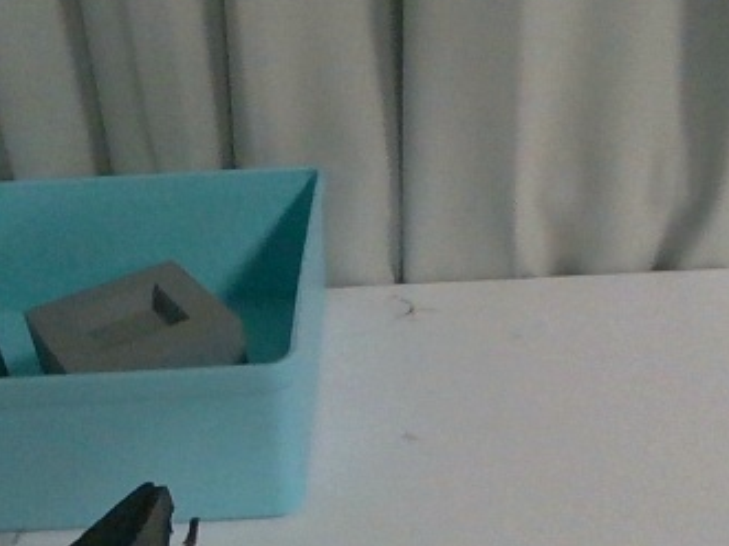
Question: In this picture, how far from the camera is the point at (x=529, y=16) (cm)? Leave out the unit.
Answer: 53.5

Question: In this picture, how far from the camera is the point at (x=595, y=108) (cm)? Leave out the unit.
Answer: 58.7

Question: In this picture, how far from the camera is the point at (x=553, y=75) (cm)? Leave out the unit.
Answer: 56.8

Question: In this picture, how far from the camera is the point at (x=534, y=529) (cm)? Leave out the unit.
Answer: 44.0

